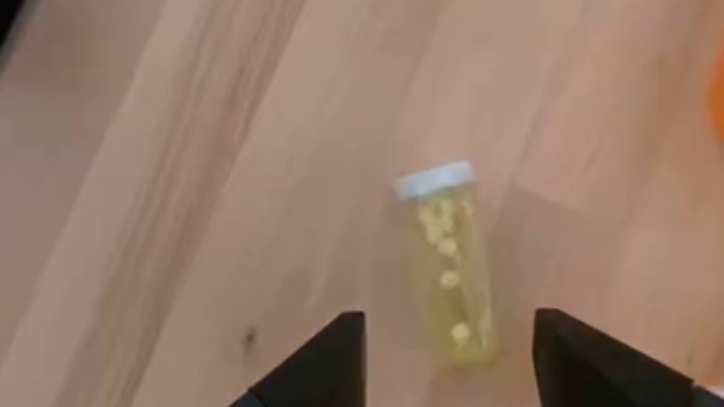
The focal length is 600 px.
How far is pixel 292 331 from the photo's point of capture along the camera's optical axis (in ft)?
0.69

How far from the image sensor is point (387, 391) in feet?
0.68

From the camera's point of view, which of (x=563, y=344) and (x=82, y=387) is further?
(x=82, y=387)

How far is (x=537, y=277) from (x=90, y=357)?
6.24 inches

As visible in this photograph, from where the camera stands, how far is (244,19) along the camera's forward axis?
0.739 ft

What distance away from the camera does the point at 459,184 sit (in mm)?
215

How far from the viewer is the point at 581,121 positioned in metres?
0.22

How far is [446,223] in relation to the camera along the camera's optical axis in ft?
0.70

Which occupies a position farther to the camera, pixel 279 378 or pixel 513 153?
pixel 513 153

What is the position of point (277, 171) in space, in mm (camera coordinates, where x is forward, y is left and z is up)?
(217, 30, 11)

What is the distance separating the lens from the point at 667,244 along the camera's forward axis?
211 mm

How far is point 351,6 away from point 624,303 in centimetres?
14.7

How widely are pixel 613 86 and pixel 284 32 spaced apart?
0.401 ft

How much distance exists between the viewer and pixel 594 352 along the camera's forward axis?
0.08 m

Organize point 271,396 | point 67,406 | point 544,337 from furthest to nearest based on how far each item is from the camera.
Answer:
point 67,406 > point 544,337 > point 271,396

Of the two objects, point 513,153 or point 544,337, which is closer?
point 544,337

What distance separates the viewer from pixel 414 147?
218 millimetres

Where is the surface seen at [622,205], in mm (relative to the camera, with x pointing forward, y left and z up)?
(214, -95, -1)

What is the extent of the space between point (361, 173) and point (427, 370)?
7.3 centimetres

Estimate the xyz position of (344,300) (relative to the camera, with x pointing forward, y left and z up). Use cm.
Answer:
(21.1, 0.6, -3.4)

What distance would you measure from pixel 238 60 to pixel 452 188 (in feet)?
0.29

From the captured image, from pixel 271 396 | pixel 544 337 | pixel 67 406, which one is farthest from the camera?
pixel 67 406

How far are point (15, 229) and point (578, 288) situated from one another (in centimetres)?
19.9
